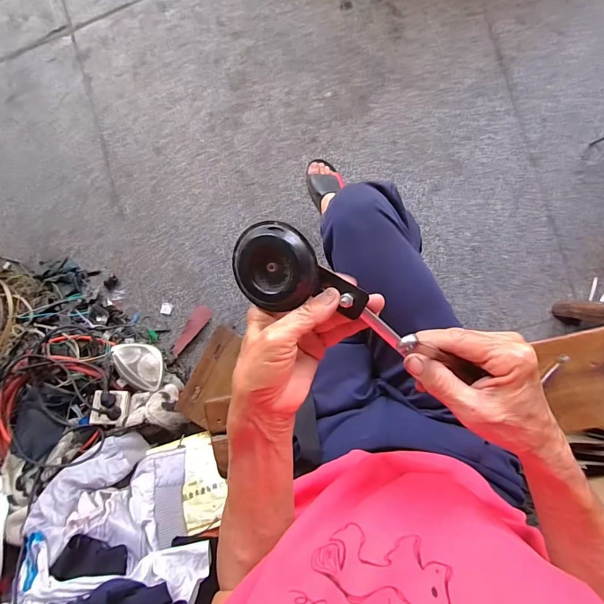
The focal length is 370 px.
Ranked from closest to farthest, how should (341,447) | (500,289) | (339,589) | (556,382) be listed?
(339,589)
(341,447)
(556,382)
(500,289)

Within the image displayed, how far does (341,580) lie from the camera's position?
10.02 inches

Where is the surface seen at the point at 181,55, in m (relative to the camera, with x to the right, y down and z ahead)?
(-0.354, -0.725, 1.077)

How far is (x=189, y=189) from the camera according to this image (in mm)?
1068

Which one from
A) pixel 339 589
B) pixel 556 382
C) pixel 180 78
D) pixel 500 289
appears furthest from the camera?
pixel 180 78

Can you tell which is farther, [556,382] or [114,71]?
[114,71]

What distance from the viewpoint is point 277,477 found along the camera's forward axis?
31.0cm

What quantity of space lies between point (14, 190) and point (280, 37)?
3.073 feet

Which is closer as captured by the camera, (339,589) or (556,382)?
(339,589)

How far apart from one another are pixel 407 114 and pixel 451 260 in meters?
0.41

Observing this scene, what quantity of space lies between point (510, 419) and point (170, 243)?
3.196 ft

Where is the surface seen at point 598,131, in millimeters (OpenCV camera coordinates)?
(735, -423, 908)

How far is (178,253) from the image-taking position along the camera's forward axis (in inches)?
40.96

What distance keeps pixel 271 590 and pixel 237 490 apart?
89 mm

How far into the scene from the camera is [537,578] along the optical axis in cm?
22.8

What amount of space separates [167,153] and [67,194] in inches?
13.61

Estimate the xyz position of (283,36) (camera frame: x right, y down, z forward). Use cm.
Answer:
(-5.3, -75.6, 104.5)

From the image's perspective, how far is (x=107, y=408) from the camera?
3.183 feet

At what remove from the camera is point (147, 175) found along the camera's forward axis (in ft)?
3.56

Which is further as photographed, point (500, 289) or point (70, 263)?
point (70, 263)

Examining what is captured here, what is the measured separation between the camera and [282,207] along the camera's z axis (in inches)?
40.83

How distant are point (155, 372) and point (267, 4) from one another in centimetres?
110.2

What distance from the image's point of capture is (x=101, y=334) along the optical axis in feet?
3.42
